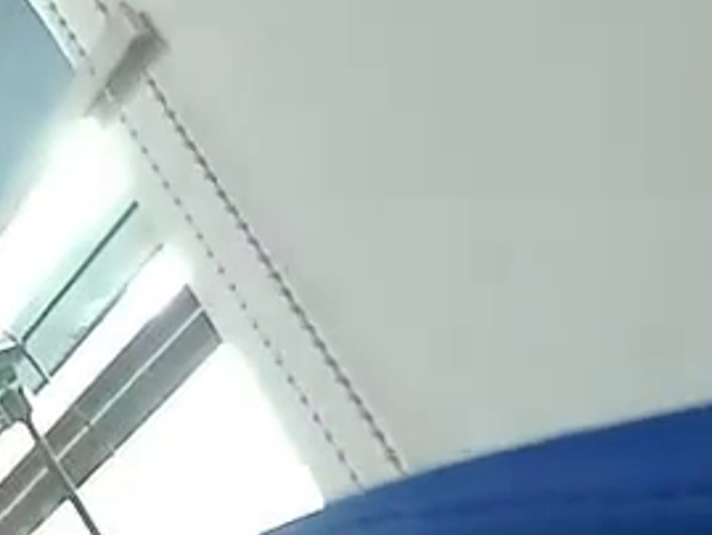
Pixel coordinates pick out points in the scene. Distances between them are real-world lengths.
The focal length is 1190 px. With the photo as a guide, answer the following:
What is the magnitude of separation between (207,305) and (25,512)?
23.42 inches

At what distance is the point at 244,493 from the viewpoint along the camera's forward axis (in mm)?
1113

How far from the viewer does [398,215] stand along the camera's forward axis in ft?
2.330

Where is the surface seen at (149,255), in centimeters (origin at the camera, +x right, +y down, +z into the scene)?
(-19.6, -1.3, 113.6)

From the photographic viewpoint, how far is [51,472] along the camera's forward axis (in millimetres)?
1217

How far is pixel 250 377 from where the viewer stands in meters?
0.771

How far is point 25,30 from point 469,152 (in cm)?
42.8

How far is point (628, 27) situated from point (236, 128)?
256mm

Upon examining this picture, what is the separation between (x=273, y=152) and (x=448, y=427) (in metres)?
0.206

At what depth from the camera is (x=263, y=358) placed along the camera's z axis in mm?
763

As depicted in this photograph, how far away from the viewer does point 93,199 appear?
3.820ft

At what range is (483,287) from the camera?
0.678m

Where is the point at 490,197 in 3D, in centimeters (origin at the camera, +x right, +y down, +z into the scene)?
(7.3, -3.7, 67.6)

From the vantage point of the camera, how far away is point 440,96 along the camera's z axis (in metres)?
0.693

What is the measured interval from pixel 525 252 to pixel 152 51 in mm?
307

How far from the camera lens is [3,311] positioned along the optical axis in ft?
3.989

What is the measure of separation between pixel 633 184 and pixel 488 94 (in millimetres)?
97

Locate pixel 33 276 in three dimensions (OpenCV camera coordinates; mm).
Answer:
(-333, 7, 1215)
